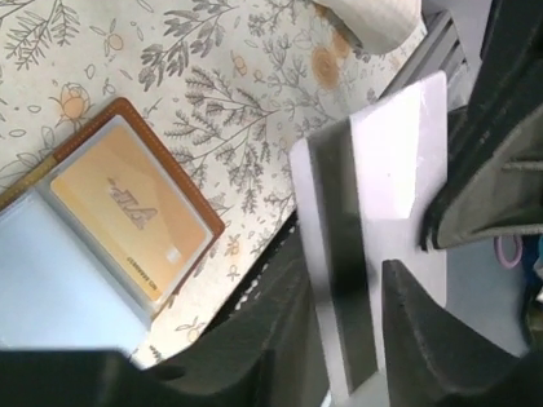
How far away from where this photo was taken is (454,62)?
71.3cm

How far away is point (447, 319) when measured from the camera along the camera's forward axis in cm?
9.5

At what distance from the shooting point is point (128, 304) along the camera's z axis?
0.308 m

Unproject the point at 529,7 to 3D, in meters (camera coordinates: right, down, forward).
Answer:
(0.088, -0.068, 0.178)

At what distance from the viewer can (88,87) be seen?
315 mm

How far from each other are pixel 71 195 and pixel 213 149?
0.110m

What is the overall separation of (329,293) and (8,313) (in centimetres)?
18.2

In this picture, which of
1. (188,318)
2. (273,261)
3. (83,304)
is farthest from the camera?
(273,261)

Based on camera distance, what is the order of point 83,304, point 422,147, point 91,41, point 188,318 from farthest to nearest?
point 188,318 → point 91,41 → point 83,304 → point 422,147

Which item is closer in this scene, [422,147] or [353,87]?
[422,147]

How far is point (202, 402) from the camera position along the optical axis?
0.146ft

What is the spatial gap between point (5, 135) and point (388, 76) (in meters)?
0.390

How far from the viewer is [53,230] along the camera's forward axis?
28.2 centimetres

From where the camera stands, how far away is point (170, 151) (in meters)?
0.345

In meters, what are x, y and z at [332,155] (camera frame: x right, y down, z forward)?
(0.014, -0.011, 0.122)

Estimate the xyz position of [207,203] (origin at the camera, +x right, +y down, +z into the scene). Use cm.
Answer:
(-3.8, 0.0, 35.8)

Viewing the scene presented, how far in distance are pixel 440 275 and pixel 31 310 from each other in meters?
0.189

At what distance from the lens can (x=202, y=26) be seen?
379 mm

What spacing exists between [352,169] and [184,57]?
0.263 meters

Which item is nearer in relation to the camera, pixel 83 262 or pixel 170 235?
pixel 83 262

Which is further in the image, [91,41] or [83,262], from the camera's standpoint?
[91,41]

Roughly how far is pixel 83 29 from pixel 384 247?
239 mm

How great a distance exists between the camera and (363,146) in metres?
0.128
